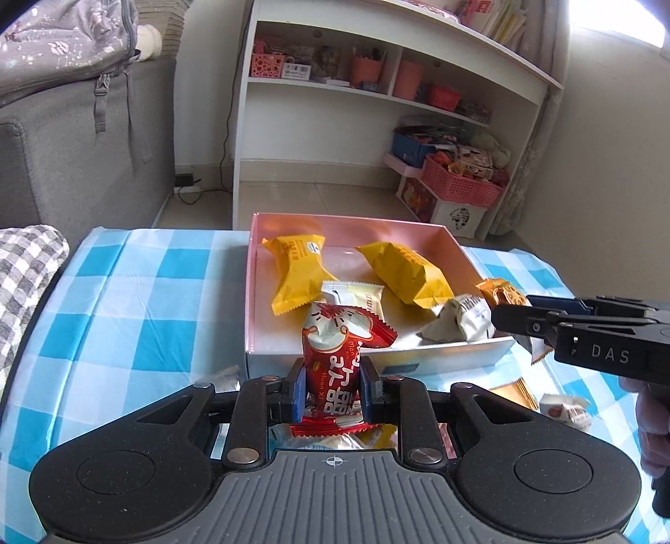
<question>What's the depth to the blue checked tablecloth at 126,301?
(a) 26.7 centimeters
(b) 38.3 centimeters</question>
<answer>(a) 26.7 centimeters</answer>
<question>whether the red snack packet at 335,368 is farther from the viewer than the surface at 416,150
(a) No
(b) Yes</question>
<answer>(a) No</answer>
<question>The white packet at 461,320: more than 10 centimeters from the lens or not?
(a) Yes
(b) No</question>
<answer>(a) Yes</answer>
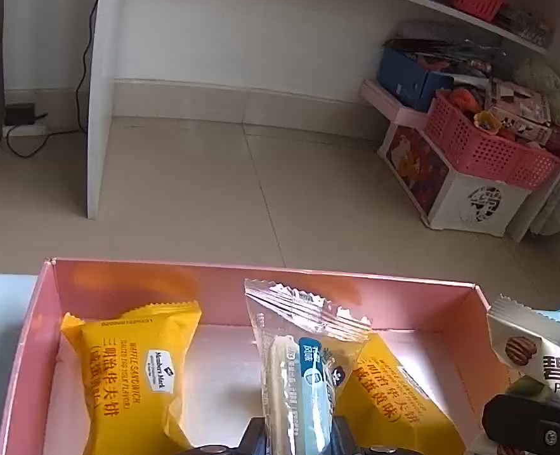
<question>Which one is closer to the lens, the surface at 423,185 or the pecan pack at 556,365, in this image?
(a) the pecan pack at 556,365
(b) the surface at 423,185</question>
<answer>(a) the pecan pack at 556,365</answer>
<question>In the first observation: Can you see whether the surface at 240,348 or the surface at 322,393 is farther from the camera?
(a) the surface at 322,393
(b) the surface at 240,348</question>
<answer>(b) the surface at 240,348</answer>
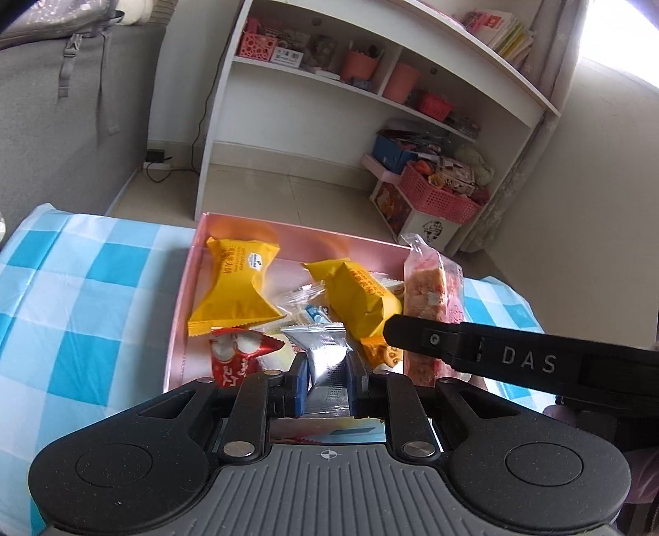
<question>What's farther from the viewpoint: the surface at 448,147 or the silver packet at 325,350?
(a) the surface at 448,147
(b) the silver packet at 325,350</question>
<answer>(a) the surface at 448,147</answer>
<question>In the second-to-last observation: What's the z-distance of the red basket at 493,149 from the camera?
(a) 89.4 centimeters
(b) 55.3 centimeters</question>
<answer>(a) 89.4 centimeters</answer>
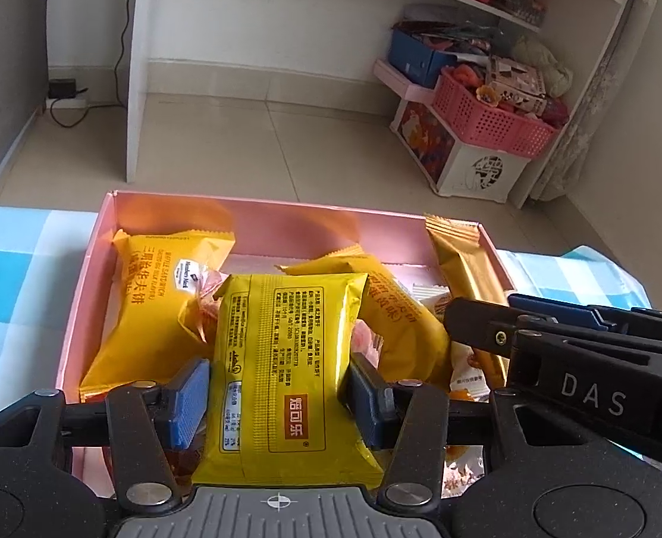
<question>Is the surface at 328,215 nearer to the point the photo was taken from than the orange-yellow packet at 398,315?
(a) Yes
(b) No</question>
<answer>(b) No</answer>
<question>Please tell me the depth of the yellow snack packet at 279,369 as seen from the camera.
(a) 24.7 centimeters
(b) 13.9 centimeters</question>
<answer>(b) 13.9 centimeters</answer>
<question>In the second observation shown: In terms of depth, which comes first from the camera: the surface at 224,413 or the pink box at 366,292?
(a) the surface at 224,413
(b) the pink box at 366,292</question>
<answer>(a) the surface at 224,413</answer>
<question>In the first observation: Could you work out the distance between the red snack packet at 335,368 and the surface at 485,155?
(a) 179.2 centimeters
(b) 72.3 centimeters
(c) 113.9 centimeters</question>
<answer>(c) 113.9 centimeters</answer>
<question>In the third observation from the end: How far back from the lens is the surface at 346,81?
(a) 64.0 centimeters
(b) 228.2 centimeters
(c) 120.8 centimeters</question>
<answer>(c) 120.8 centimeters</answer>
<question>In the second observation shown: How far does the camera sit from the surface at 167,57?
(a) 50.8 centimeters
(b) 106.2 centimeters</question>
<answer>(b) 106.2 centimeters</answer>
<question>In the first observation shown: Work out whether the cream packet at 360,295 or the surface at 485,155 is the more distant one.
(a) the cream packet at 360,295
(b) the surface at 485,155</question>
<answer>(b) the surface at 485,155</answer>
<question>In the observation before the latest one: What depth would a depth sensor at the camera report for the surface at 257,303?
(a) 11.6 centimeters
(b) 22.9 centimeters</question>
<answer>(b) 22.9 centimeters</answer>
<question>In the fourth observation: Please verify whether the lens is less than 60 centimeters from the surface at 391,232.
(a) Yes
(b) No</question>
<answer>(a) Yes</answer>
